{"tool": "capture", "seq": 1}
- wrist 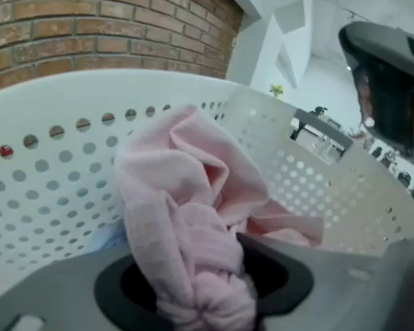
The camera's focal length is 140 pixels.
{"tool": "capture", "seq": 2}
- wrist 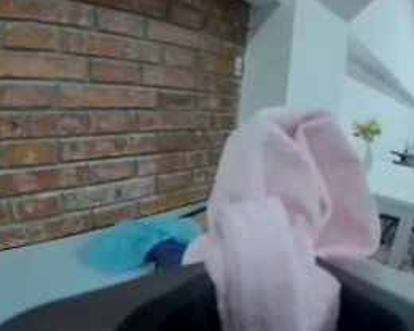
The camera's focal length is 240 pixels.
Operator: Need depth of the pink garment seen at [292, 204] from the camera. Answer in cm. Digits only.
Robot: 10.8
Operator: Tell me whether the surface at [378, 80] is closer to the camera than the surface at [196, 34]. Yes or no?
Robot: no
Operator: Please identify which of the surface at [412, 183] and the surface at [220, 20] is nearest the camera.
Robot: surface at [220, 20]
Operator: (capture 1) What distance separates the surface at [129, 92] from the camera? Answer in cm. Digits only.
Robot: 7.9
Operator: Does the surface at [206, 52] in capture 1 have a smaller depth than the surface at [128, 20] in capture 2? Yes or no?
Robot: no
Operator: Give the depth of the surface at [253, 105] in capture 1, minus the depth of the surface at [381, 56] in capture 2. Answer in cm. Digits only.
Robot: -109.3
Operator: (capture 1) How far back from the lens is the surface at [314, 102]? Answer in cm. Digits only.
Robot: 437.2
